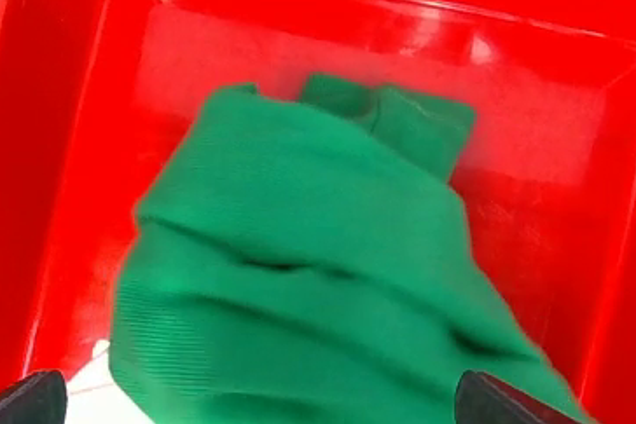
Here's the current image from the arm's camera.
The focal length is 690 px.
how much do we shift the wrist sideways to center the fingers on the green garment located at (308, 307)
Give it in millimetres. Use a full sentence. Measured left/right from the fingertips, the green garment located at (308, 307) sits 15 millimetres right.
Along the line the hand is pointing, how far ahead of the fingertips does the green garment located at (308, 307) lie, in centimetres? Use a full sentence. Counting only the direction the gripper points, the green garment located at (308, 307) is ahead of the jaw tips by 5.4 centimetres.
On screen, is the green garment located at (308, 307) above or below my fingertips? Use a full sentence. In the picture, the green garment located at (308, 307) is above the fingertips.
